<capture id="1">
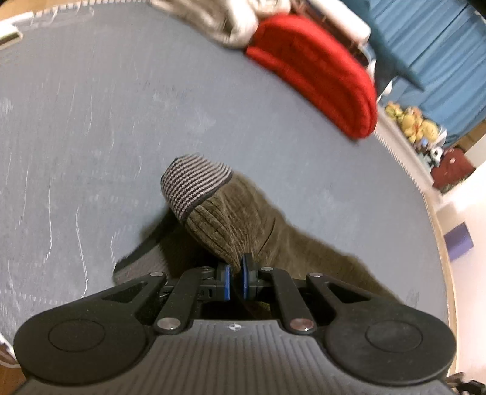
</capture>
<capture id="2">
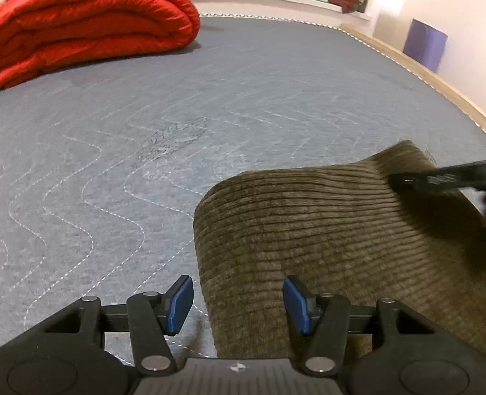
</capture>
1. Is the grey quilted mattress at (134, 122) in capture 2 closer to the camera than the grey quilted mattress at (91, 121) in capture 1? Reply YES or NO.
NO
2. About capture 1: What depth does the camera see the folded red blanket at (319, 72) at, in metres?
0.674 m
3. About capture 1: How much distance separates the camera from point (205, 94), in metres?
0.466 m
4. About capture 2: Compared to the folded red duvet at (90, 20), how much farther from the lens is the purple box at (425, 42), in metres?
0.427 m
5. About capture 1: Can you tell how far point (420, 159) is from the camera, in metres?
1.132 m
